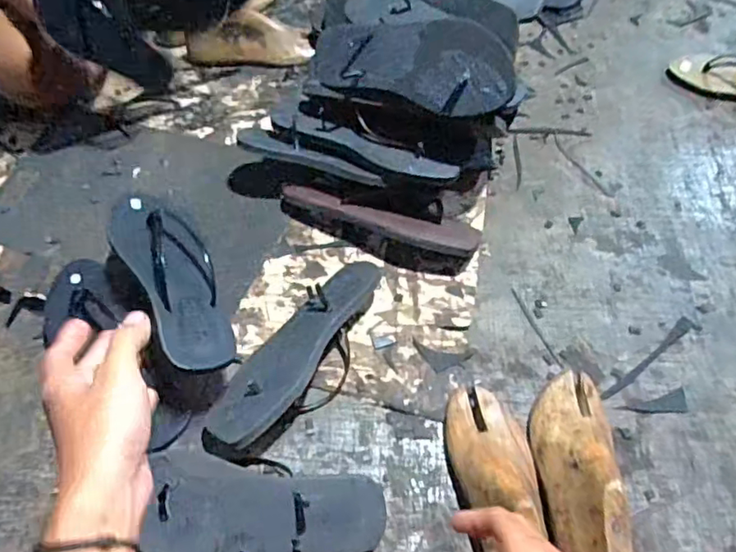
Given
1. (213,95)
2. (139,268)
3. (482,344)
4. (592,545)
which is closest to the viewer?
(592,545)

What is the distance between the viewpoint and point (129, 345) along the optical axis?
355 millimetres

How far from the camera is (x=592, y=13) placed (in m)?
1.10

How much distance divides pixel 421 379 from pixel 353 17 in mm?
466

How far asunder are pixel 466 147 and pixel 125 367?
1.641ft

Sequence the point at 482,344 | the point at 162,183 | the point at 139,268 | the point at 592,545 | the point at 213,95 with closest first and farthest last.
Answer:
the point at 592,545 < the point at 139,268 < the point at 482,344 < the point at 162,183 < the point at 213,95

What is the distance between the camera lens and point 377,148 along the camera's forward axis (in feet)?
2.40

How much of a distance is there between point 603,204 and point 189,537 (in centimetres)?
67.7

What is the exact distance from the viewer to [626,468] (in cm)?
61.1

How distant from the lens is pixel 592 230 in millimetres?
804

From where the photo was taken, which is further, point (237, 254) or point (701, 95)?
point (701, 95)

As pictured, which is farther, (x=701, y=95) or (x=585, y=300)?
(x=701, y=95)

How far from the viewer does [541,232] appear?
800 mm

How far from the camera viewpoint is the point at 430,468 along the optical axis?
1.981 ft

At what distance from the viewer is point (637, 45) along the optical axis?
105.0 cm

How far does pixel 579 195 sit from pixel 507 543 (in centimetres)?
57.6

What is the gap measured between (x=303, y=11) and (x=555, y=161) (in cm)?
55.6

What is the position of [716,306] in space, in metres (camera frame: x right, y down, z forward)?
(0.440, 0.039, 0.736)

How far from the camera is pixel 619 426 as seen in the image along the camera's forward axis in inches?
25.45

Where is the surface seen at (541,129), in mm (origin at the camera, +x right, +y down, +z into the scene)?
(273, -230, 921)

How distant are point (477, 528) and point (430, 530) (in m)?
0.15

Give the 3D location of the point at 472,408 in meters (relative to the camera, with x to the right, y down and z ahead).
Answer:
(0.112, 0.142, 0.623)

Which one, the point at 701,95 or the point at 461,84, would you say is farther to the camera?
the point at 701,95
